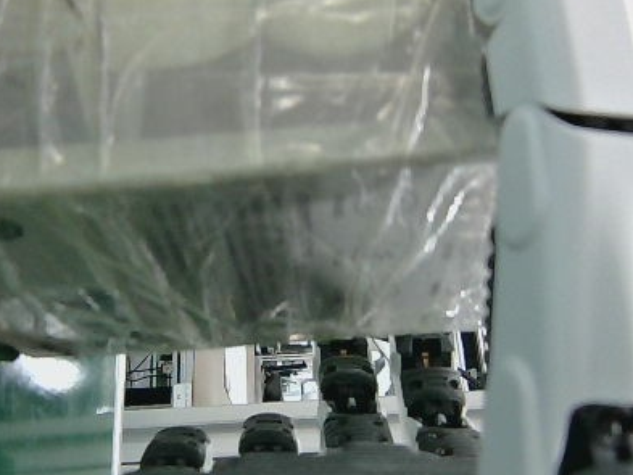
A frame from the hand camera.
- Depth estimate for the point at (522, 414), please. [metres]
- The point at (522, 414) sits about 0.073 metres away.
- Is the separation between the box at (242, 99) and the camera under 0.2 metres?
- Yes.
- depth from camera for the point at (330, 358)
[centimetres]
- It's roughly 19.9 centimetres from the lens.
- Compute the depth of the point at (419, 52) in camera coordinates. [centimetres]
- Roughly 13.3 centimetres from the viewpoint.
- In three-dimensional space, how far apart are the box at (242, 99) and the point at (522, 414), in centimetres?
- Roughly 7.8 centimetres.
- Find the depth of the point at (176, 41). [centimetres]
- 13.5 centimetres from the camera.
